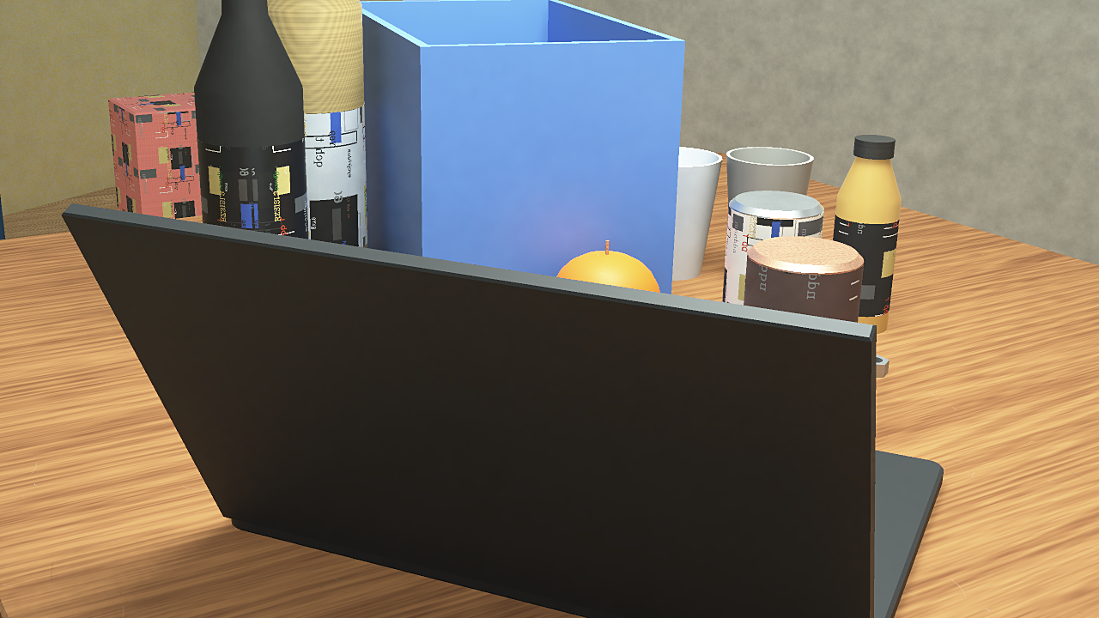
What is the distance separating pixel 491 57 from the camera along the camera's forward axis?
936mm

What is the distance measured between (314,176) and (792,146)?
3.390 m

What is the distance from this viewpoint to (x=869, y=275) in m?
1.015

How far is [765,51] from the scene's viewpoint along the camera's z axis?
4.215 meters

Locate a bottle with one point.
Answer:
(871, 222)

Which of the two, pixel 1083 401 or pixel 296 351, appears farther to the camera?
pixel 1083 401

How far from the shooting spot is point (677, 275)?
45.33 inches

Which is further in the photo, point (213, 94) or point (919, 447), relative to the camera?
point (213, 94)

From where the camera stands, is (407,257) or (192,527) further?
(192,527)

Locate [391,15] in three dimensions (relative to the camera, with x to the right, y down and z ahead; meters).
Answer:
(-0.142, -0.264, 1.196)

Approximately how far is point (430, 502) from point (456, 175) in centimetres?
38.4

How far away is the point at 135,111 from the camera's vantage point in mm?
2539

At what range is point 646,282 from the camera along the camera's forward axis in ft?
3.097

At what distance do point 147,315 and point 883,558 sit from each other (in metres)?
0.380

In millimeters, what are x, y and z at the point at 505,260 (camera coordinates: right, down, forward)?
(-33, -36, 988)

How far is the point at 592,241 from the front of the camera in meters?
1.006

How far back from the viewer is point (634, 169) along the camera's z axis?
0.999 metres

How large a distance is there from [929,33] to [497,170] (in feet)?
10.836
